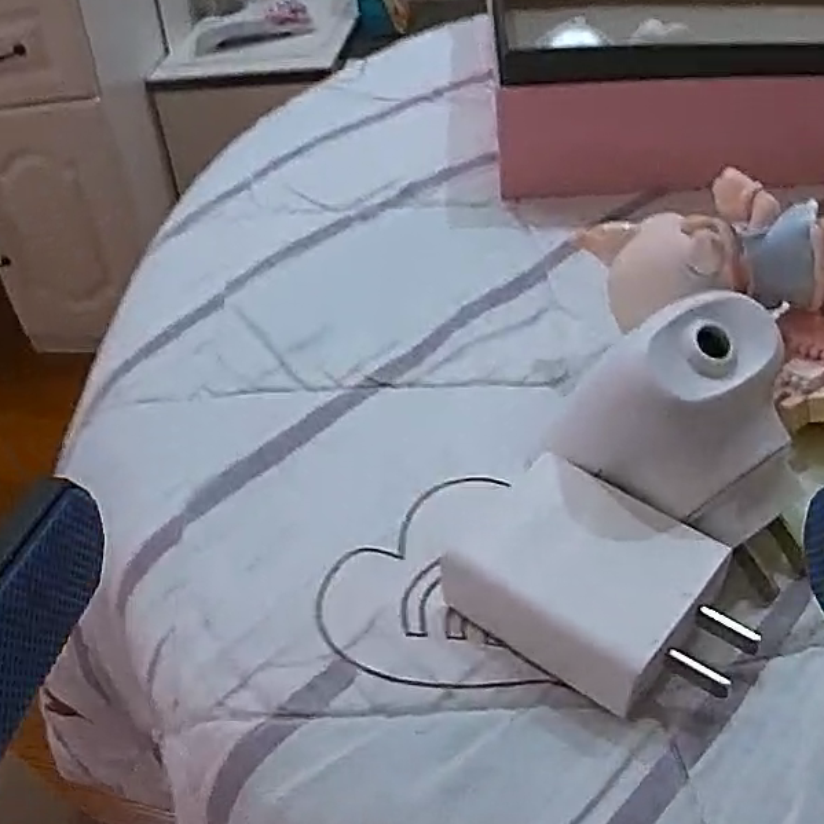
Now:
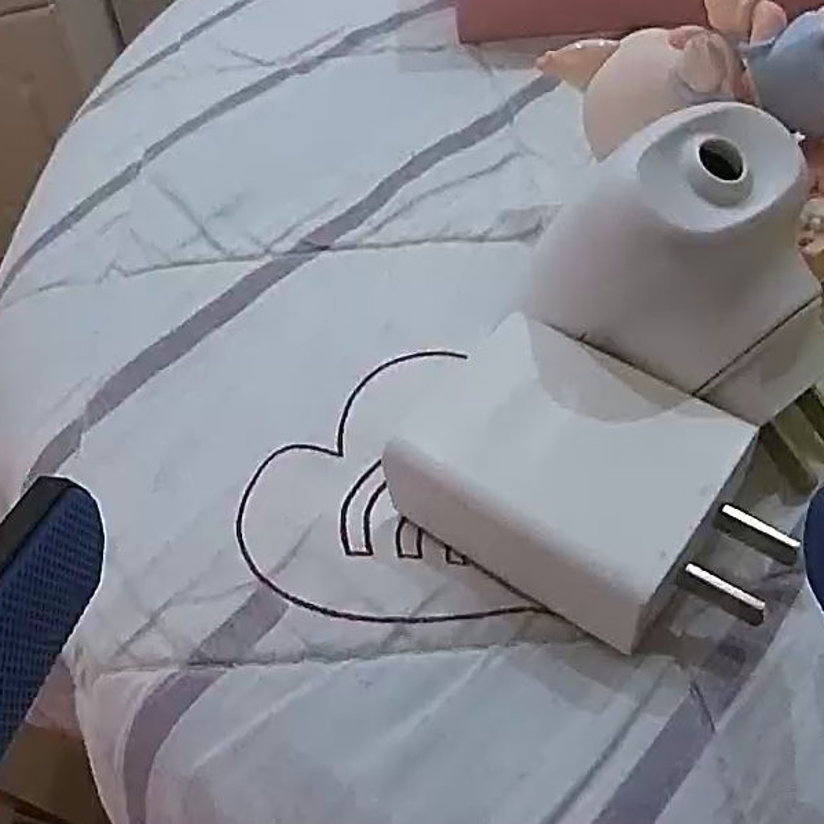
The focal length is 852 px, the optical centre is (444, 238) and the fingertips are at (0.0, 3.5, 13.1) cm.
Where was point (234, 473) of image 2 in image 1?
[314, 568]
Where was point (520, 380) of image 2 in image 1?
[548, 505]
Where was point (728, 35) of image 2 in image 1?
[730, 220]
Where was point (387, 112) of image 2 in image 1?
[439, 265]
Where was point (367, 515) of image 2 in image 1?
[423, 604]
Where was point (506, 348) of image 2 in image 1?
[539, 479]
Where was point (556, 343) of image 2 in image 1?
[577, 477]
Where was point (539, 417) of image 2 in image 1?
[561, 534]
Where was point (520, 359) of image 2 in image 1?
[549, 489]
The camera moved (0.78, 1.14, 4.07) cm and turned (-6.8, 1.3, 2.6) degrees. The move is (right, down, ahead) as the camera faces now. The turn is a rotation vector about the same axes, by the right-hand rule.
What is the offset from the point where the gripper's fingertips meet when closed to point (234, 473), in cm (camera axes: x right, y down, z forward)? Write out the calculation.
Same point in image 1: (314, 568)
Lens distortion: large, but it mostly cancels out here
With the camera's turn undone = (314, 568) rotated by (6.8, -1.3, -2.6) degrees = (312, 463)
Parallax in x = 312 − 234 = 78 px
Pixels from centre = 312 − 444 = -132 px
Depth = (focal length × move right − pixels from centre × move ahead) ÷ parallax = (852 × 0.78 − (-132) × 4.07) ÷ 78 = (664.56 − (-537.24)) ÷ 78 = 1201.8 ÷ 78 = 15.4 cm
Right of the camera ≈ -4.0 cm
Down from the camera ≈ 4.5 cm
Offset = (right, down, depth) − fingertips = (-4.0, 4.5, 15.4) − (0.0, 3.5, 13.1) = (-4.0, 1.0, 2.3) cm
If I closed now, would that point be between the fingertips? no
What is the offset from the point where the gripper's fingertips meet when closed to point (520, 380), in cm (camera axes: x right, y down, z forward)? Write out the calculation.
Same point in image 1: (548, 505)
Lens distortion: too large to triangulate
Depth ≈ 13.6 cm
Right of the camera = (x − centre x) × depth ÷ focal length = (520 − 444) × 13.6 ÷ 852 = 1.2 cm
Down from the camera = (y − centre y) × depth ÷ focal length = (380 − 238) × 13.6 ÷ 852 = 2.3 cm
Offset = (right, down, depth) − fingertips = (1.2, 2.3, 13.6) − (0.0, 3.5, 13.1) = (1.2, -1.2, 0.5) cm
If I closed now, would that point be between the fingertips? maybe
